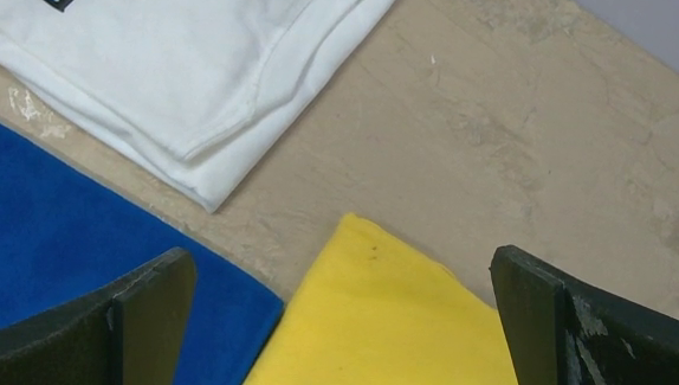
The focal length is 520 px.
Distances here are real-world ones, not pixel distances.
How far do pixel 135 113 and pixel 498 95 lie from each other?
269mm

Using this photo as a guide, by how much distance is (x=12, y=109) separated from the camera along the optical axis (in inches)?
12.40

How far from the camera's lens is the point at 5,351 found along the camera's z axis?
7.5cm

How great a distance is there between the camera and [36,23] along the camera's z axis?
1.045 ft

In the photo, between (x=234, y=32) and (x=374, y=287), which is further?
(x=234, y=32)

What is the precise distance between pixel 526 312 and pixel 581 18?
0.415m

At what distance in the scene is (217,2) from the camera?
0.348 metres

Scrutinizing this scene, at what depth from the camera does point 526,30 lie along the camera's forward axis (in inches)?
16.97

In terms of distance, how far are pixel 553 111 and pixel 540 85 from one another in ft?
0.080

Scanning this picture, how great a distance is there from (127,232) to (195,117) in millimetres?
80

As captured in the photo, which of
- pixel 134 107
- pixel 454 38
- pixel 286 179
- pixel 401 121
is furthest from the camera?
pixel 454 38

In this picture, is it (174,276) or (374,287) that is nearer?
(174,276)

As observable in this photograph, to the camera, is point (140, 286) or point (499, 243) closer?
point (140, 286)

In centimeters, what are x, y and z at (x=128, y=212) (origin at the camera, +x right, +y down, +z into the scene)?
(-12.3, 1.2, 30.3)

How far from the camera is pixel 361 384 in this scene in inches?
11.47

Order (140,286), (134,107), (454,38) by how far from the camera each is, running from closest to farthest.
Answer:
(140,286)
(134,107)
(454,38)

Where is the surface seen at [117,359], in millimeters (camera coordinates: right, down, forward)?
(-42, 32, 99)

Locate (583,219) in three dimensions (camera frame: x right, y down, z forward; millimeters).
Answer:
(187, 21, 390)

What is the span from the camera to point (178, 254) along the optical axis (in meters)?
0.136

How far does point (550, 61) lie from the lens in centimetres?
42.7

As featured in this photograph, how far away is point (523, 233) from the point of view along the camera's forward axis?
1.226ft

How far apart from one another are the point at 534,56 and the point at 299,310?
289 mm

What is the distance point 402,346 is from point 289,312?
0.069m
